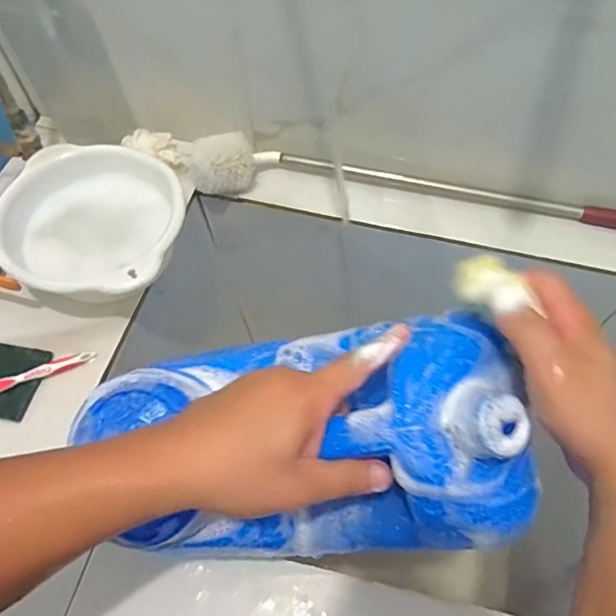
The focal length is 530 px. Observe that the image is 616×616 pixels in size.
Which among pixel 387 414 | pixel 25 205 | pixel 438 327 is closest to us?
pixel 387 414

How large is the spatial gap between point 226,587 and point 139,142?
1.804 feet

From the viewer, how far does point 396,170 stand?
0.675m

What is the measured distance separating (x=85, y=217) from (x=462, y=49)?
464 mm

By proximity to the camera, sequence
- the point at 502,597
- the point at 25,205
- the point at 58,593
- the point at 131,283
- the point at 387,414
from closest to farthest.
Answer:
the point at 387,414, the point at 58,593, the point at 131,283, the point at 25,205, the point at 502,597

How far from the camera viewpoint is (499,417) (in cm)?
29.7

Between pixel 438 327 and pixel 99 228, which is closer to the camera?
pixel 438 327

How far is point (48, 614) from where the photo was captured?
0.464 meters

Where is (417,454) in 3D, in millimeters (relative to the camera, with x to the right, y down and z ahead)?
(64, 85, 304)

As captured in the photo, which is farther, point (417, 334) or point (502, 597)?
point (502, 597)

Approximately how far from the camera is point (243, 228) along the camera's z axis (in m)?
0.790

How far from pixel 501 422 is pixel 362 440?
81 millimetres

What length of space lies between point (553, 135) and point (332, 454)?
470 mm

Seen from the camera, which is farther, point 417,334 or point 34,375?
point 34,375

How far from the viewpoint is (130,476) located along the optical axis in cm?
28.8

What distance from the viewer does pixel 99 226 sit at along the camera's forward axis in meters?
0.655

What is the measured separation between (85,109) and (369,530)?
0.634 meters

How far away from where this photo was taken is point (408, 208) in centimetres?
71.3

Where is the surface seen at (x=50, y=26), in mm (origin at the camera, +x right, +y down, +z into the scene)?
(-293, -320, 631)

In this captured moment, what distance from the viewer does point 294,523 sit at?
380 mm

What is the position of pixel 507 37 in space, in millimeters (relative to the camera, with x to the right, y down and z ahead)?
(197, -265, 524)

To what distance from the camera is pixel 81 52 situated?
64.8 centimetres

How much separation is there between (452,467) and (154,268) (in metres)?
0.383
